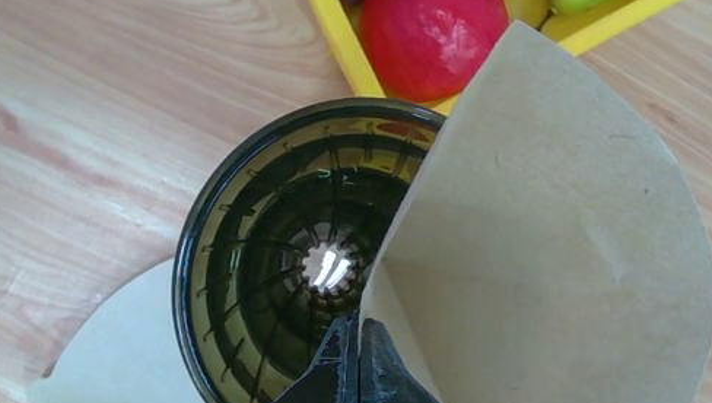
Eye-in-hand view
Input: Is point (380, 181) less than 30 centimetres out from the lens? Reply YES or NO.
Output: YES
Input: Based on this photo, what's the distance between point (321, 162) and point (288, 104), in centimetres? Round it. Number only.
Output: 20
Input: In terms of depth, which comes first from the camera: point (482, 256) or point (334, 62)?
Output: point (482, 256)
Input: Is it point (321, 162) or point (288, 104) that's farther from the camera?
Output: point (288, 104)
